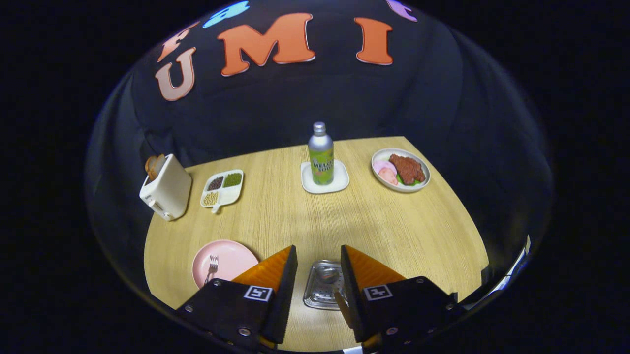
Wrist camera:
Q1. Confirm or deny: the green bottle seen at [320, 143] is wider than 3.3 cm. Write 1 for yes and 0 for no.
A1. 1

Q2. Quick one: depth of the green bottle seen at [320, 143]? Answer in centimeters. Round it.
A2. Roughly 36 cm.

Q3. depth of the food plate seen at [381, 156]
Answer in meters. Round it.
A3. About 0.52 m from the camera.

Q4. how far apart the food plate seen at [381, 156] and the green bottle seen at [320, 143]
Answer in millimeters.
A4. Around 269 mm, point to point.

